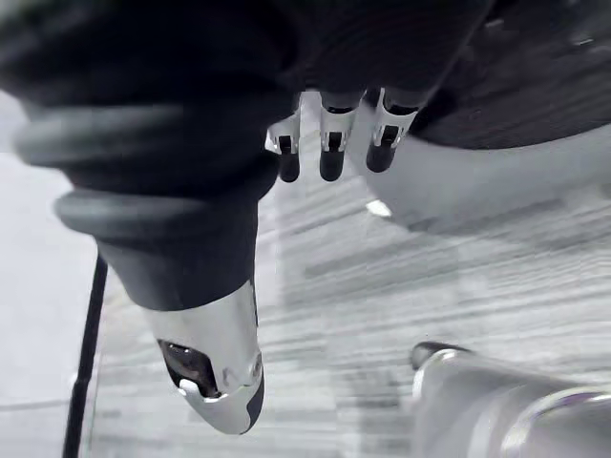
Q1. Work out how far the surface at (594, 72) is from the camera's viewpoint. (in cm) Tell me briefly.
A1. Relative to the camera, the surface at (594, 72) sits at a depth of 27.3 cm.

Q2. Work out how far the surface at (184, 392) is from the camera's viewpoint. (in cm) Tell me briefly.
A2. Relative to the camera, the surface at (184, 392) sits at a depth of 20.7 cm.

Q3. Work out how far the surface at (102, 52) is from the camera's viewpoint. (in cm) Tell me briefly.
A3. Relative to the camera, the surface at (102, 52) sits at a depth of 8.4 cm.

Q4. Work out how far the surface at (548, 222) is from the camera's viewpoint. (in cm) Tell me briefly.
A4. Relative to the camera, the surface at (548, 222) sits at a depth of 48.8 cm.

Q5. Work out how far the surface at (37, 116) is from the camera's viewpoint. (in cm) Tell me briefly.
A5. Relative to the camera, the surface at (37, 116) sits at a depth of 10.3 cm.

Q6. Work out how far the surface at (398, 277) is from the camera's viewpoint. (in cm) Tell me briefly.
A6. Relative to the camera, the surface at (398, 277) sits at a depth of 58.8 cm.

